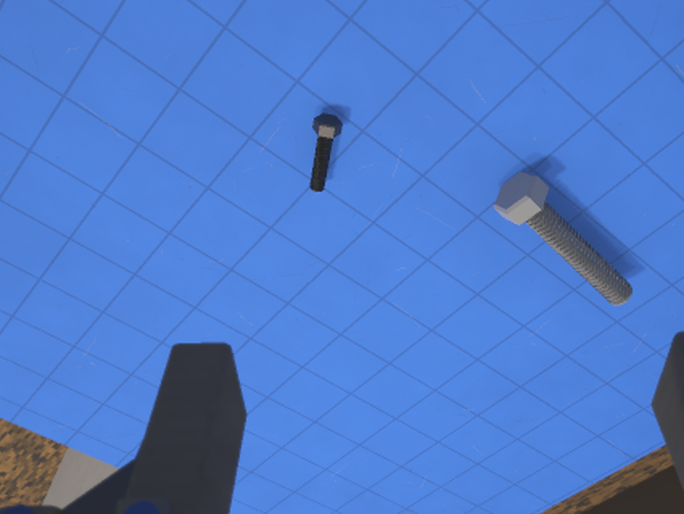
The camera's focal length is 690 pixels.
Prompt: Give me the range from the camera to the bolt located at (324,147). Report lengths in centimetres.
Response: The z-distance from the camera to the bolt located at (324,147) is 34.5 cm.

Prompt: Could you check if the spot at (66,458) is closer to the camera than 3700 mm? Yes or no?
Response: Yes

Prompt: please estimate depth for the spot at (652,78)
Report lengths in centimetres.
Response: From where the picture was taken, the spot at (652,78) is about 31.8 cm away.

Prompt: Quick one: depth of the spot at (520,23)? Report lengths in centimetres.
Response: From the viewpoint of this photo, the spot at (520,23) is 30.7 cm away.

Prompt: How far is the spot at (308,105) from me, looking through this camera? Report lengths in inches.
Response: The spot at (308,105) sits 13.5 in from the camera.

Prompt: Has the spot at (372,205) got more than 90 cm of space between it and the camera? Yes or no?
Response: No

